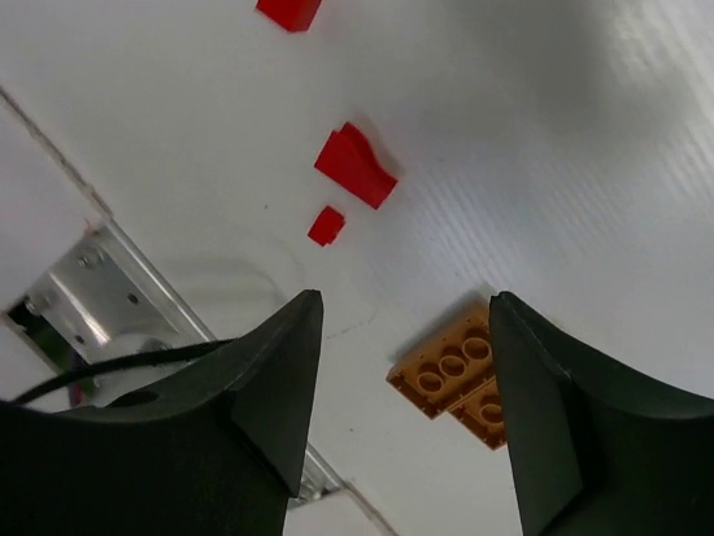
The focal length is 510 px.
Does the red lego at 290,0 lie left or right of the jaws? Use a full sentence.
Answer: In the photo, the red lego at 290,0 is found to the left of the gripper.
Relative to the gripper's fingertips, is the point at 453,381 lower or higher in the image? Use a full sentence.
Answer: The point at 453,381 is lower in the image.
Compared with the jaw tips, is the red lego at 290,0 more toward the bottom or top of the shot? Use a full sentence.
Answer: The red lego at 290,0 is nearer the top of the shot than the jaw tips.
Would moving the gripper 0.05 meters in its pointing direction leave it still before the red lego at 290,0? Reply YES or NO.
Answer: YES
